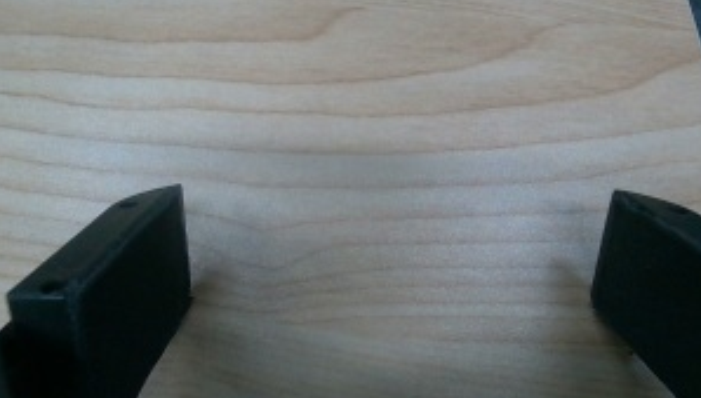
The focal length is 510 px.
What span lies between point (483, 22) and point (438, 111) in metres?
0.033

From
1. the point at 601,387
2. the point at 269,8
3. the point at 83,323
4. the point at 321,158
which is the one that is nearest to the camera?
the point at 83,323

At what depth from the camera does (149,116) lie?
12.0 centimetres

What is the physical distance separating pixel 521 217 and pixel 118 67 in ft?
0.339

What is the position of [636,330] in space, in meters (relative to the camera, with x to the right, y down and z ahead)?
(0.044, 0.020, 0.080)

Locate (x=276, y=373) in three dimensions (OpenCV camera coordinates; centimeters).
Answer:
(-1.4, 3.2, 9.4)

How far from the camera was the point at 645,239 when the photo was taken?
77 mm

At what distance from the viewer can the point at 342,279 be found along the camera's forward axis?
0.103m

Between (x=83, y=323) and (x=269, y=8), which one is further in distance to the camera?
(x=269, y=8)

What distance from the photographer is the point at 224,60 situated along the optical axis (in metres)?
0.128

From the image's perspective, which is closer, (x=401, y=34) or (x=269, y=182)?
(x=269, y=182)

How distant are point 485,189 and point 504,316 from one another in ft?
0.091

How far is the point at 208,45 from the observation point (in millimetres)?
130

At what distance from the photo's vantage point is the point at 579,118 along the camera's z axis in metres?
0.122

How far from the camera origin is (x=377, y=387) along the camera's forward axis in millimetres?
94

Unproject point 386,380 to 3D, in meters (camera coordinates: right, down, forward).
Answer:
(0.007, 0.033, 0.094)

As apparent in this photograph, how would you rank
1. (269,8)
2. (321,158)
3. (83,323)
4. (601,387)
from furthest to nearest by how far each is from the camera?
(269,8) → (321,158) → (601,387) → (83,323)

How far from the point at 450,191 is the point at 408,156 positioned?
0.012 metres

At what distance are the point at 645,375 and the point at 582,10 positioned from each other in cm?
9.4

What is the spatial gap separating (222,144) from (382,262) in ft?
0.150

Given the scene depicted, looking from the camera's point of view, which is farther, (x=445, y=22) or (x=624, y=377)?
(x=445, y=22)

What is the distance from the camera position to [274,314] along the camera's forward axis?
9.9cm

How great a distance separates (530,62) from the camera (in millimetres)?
129
